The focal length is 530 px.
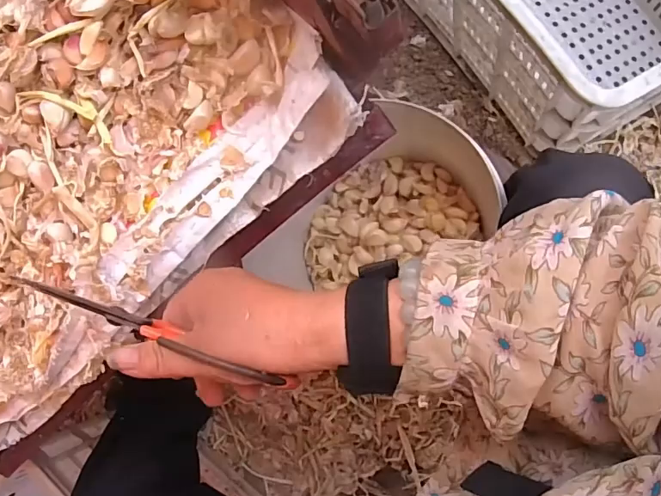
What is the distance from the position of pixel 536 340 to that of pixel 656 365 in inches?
2.14

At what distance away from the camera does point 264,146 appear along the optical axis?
0.34 m

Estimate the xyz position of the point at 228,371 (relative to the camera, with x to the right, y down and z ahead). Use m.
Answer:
(-0.053, 0.063, 0.264)

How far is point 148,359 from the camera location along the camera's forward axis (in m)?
0.27

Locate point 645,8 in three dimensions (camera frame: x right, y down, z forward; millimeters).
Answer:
(521, -422, 708)

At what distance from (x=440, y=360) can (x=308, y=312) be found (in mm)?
69

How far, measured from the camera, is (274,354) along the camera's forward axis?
26.0 cm

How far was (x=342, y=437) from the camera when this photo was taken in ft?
2.27

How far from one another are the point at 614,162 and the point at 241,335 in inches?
9.49

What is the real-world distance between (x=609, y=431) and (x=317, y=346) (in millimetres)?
161

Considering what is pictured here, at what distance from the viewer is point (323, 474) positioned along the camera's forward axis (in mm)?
695

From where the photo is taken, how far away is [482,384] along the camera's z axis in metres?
0.24

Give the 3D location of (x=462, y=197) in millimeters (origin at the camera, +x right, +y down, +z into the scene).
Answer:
(154, -62, 611)

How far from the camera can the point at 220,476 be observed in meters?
0.73

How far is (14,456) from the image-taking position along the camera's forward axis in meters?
0.42

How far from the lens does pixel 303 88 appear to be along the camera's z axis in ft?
1.05
